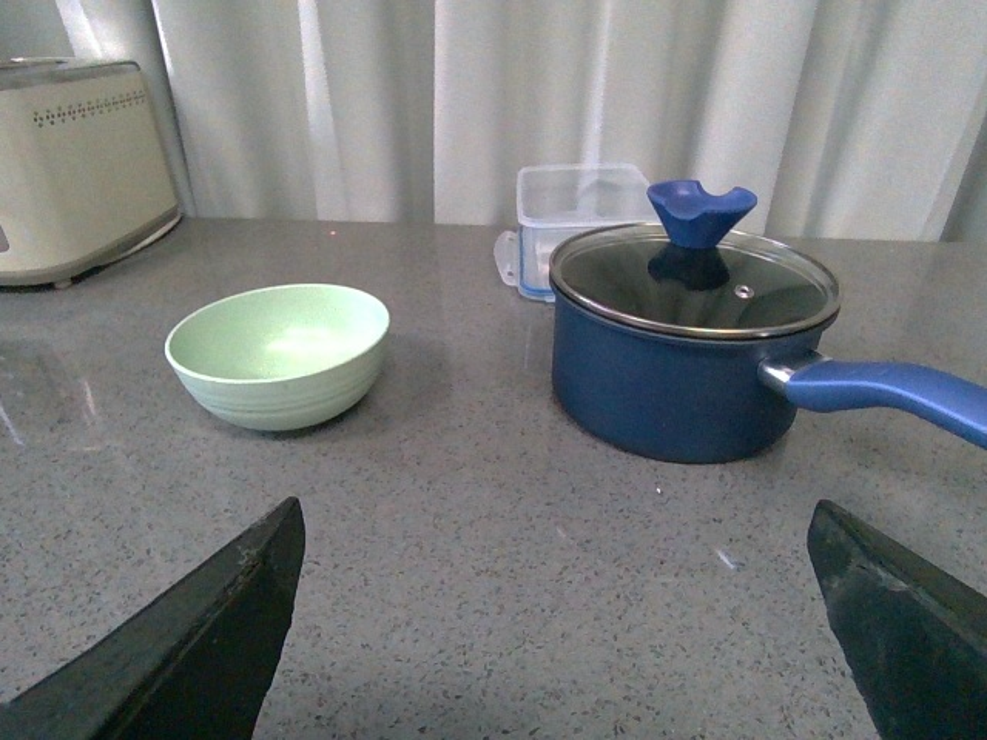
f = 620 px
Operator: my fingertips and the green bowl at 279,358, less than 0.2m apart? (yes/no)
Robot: No
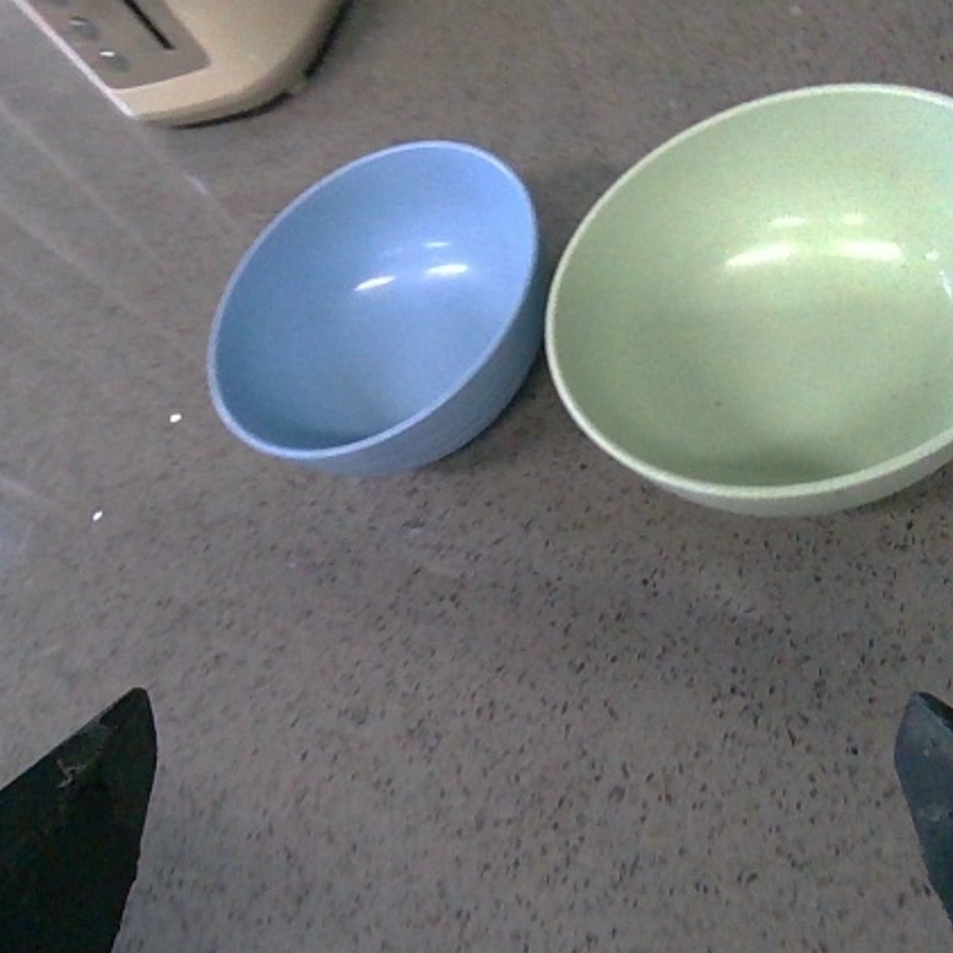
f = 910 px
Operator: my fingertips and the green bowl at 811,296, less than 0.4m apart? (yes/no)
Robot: Yes
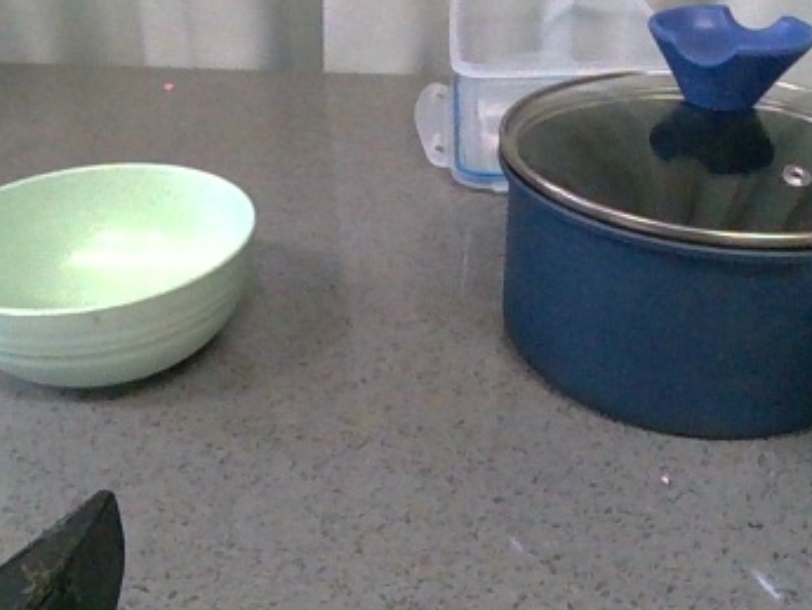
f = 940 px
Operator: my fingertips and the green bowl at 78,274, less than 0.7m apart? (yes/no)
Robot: Yes
